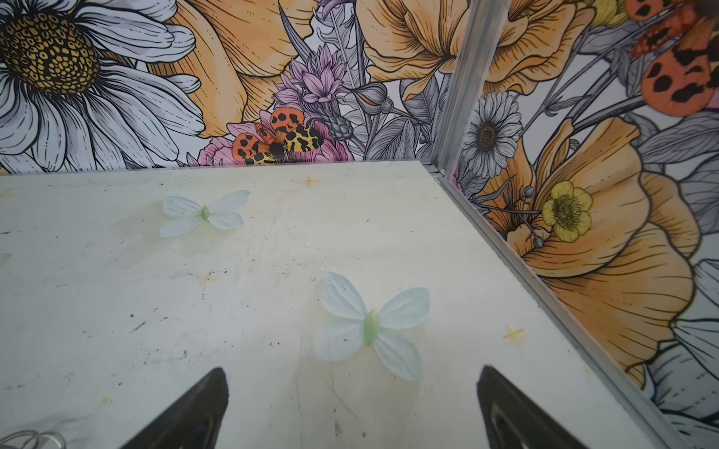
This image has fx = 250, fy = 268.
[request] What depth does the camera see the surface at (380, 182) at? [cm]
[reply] 37.4
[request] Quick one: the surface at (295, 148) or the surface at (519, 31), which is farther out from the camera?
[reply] surface at (295, 148)
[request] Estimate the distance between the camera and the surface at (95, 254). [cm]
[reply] 25.1
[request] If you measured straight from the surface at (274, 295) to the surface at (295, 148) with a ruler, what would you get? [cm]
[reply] 30.5
